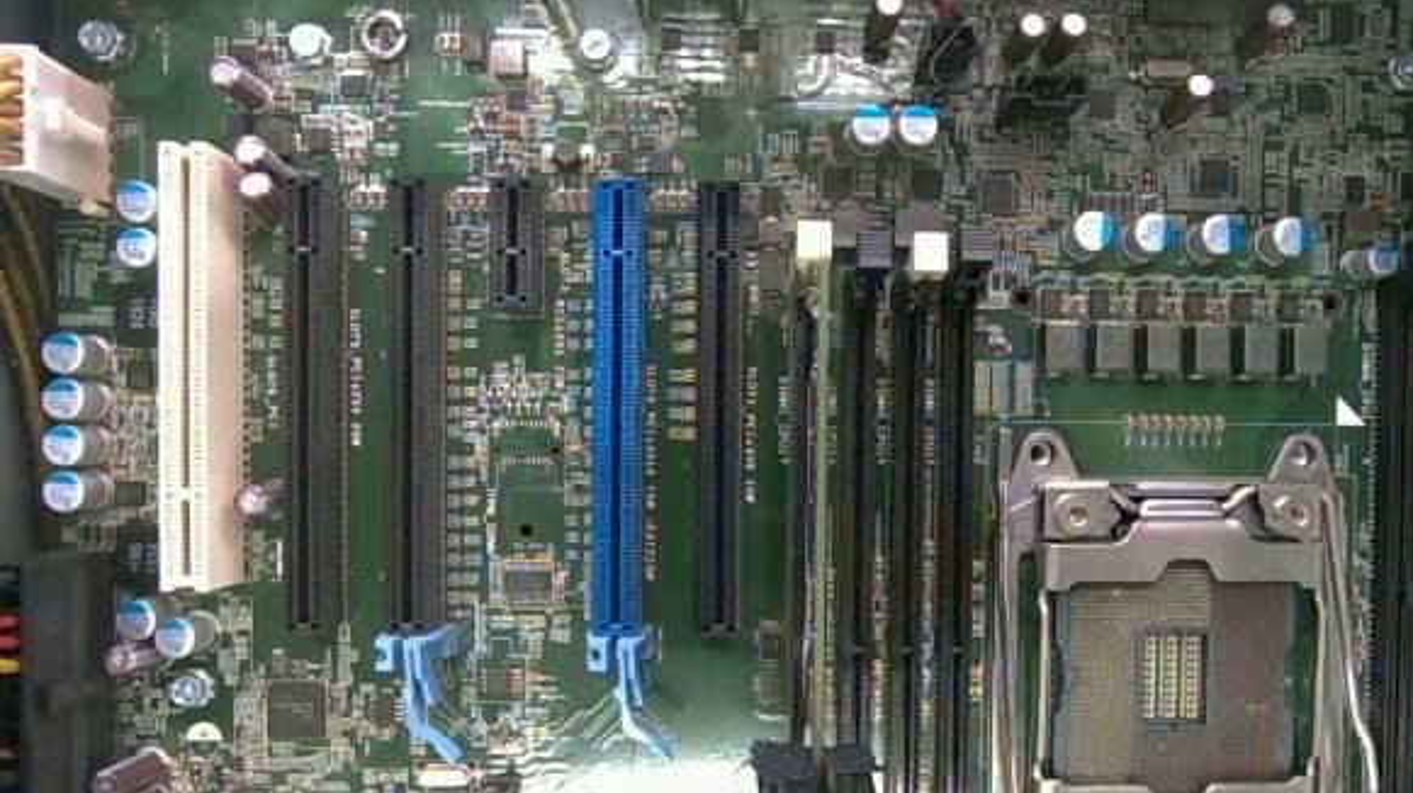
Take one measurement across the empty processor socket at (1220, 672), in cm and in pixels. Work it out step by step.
Physical span ≈ 7.8 cm
Opposite edges: (990, 666), (1355, 676)
Span in the image = √((1355 - 990)² + (676 - 666)²) = 365 px
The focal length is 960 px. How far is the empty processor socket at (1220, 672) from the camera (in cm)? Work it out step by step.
Depth = focal length × physical span / span in the image = 960 × 7.8 / 365 = 20.5 cm
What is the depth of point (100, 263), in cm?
19.3
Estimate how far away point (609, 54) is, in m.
0.197
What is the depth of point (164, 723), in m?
0.196
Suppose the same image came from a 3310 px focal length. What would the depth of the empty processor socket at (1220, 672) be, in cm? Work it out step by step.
Depth = focal length × physical span / span in the image = 3310 × 7.8 / 365 = 70.7 cm
